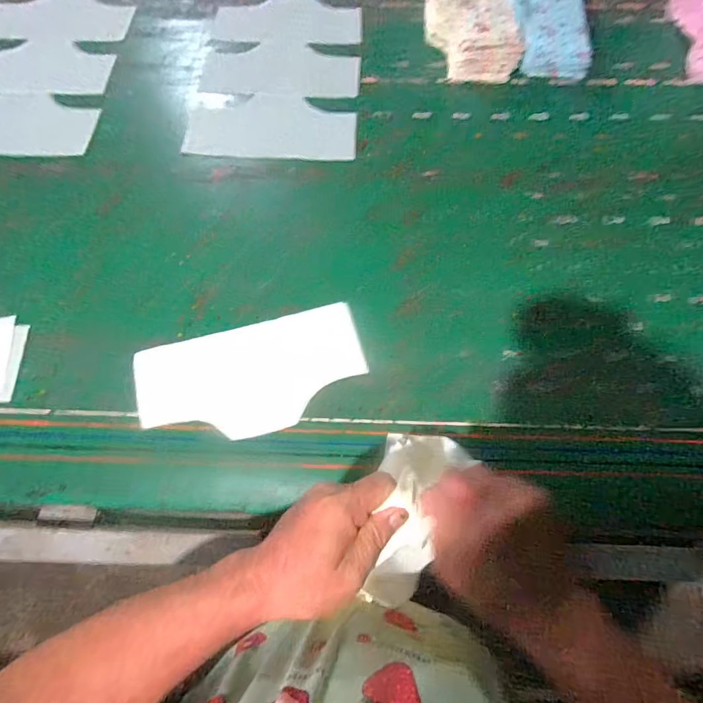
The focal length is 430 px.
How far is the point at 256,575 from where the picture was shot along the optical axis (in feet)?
1.035

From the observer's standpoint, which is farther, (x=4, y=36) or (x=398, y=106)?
(x=4, y=36)

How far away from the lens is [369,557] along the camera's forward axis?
1.052 feet

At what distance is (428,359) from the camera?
0.637 meters

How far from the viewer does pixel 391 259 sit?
698 millimetres

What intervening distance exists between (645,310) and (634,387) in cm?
12.3

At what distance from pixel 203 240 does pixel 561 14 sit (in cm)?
87.1

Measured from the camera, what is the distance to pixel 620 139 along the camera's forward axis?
82.0 cm

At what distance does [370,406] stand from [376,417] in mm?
19

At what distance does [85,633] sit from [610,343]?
70.6 cm

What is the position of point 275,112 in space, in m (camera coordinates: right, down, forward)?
(-0.155, -0.485, 0.873)

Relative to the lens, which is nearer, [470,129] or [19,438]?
[19,438]

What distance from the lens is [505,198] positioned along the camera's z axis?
2.413ft

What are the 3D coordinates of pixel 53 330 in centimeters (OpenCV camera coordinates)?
(-45.1, -3.2, 65.0)

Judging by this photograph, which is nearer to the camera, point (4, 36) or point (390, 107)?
point (390, 107)

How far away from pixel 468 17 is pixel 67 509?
1.115 meters

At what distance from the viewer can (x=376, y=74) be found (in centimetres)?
91.4

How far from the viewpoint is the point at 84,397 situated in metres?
0.638

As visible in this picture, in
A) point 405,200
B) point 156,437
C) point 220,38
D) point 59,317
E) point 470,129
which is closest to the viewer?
point 156,437

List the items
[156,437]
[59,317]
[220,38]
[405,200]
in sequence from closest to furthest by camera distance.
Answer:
1. [156,437]
2. [59,317]
3. [405,200]
4. [220,38]

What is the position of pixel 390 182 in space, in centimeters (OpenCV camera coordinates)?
(7.1, -30.6, 78.0)

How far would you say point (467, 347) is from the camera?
63.9 centimetres

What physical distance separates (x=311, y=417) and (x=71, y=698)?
0.366 meters
